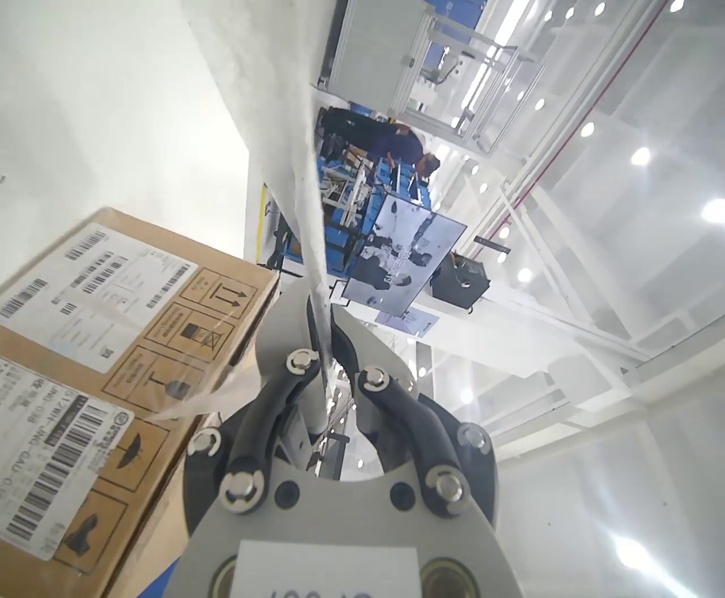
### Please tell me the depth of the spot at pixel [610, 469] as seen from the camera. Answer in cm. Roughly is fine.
379 cm, roughly.

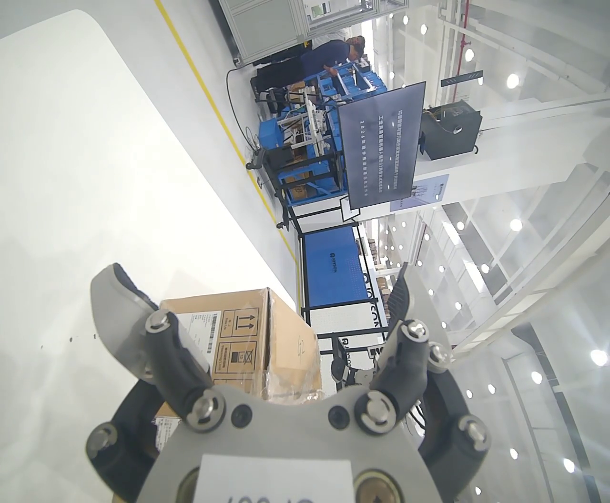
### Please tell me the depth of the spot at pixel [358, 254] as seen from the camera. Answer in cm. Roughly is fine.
385 cm, roughly.

